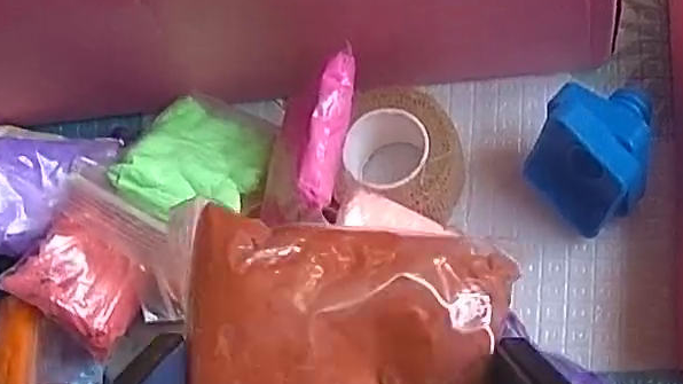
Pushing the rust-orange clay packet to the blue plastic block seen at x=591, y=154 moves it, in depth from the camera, farther
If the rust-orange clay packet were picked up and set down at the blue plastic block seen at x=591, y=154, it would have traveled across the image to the right.
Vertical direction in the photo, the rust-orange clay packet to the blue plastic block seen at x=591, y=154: up.
